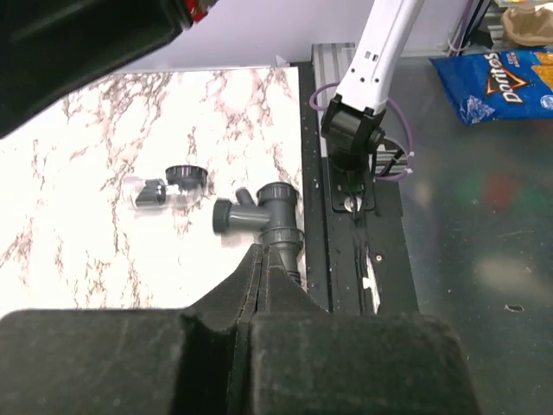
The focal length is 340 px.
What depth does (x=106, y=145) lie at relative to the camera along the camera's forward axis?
641 mm

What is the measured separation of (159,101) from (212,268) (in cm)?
37.9

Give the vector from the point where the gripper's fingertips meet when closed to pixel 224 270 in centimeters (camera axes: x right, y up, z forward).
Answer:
(-7.8, -7.1, 37.2)

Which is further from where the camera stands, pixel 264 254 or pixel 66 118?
pixel 66 118

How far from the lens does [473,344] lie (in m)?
0.46

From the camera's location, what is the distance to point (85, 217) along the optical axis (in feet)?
1.88

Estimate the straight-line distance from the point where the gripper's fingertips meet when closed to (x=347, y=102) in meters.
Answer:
0.36

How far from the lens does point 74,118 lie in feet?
2.22

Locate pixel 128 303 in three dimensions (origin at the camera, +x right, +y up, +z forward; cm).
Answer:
(-22.6, -13.7, 50.6)

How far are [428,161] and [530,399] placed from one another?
0.37 m

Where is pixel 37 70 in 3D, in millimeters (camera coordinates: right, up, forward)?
(-84, 49, 117)

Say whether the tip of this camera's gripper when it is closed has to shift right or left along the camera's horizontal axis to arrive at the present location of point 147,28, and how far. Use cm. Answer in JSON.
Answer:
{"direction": "left", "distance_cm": 4.4}

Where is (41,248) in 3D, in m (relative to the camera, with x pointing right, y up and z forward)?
(-0.392, -0.061, 0.551)

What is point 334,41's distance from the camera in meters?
0.73

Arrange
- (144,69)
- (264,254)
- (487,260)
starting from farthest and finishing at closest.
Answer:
(144,69) → (487,260) → (264,254)

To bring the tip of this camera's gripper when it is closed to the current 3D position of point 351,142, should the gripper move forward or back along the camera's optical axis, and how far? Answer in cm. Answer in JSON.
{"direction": "forward", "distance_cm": 32.4}

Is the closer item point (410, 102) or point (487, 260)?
point (487, 260)

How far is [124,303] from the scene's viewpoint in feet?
1.66

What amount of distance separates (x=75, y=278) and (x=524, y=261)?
69.1 centimetres

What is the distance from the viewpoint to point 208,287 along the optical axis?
511 mm

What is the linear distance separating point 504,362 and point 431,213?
22.8cm

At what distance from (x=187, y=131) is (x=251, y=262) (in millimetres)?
578

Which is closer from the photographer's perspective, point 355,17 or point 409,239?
point 409,239

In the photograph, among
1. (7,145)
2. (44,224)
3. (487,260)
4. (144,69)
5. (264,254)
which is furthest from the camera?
(144,69)

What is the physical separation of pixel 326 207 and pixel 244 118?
0.24 metres

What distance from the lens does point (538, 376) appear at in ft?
1.43

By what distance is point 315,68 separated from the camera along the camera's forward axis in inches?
27.97
